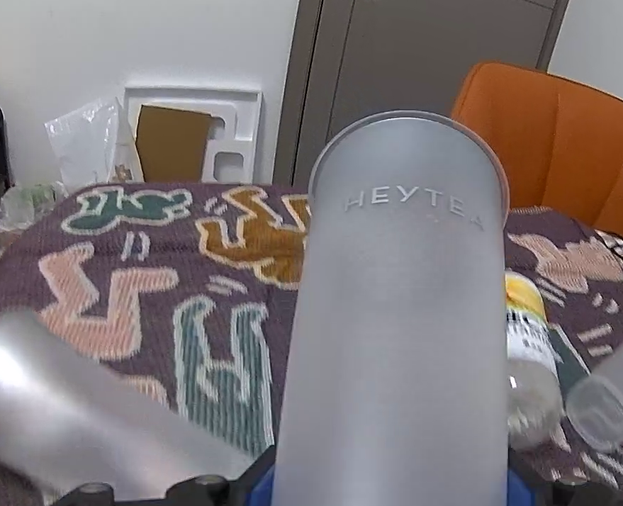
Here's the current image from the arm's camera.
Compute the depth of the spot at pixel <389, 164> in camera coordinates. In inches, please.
6.6 in
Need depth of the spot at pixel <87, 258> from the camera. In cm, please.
43.2 cm
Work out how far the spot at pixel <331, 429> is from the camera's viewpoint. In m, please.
0.112 m
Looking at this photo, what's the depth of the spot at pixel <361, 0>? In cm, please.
153.4 cm
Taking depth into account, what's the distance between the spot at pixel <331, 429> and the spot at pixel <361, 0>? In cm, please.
165.8 cm
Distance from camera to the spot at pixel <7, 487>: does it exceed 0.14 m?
yes
